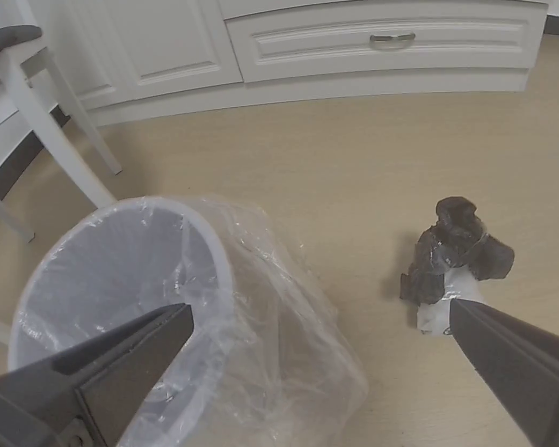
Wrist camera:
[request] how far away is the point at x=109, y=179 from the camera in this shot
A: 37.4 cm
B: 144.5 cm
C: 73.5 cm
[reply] C
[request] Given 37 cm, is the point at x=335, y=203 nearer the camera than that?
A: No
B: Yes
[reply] A
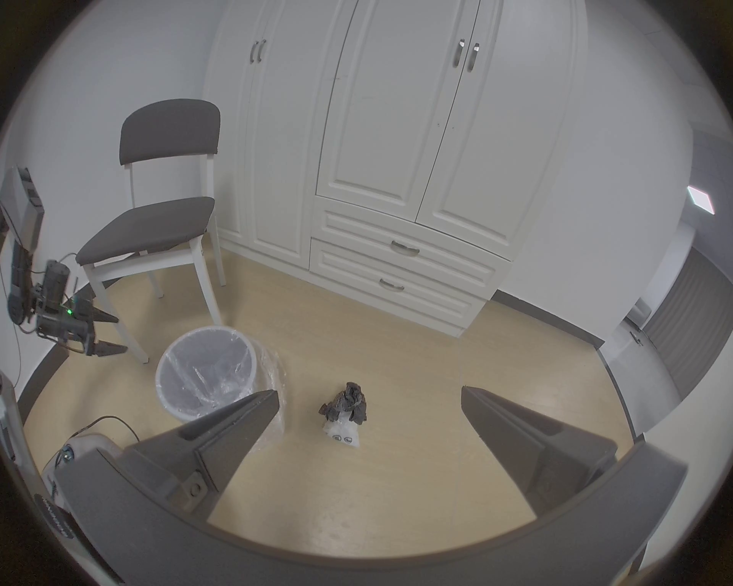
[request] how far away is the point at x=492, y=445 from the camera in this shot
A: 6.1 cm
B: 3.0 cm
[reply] A
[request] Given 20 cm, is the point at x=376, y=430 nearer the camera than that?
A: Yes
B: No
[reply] B
